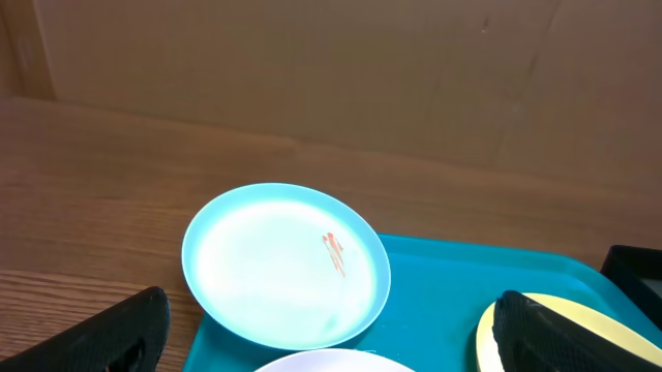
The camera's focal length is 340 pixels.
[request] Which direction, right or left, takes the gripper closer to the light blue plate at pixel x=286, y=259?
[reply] left
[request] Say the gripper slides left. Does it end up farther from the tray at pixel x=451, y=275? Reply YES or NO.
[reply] YES
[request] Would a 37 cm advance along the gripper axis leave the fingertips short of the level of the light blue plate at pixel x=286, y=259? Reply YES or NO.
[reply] NO
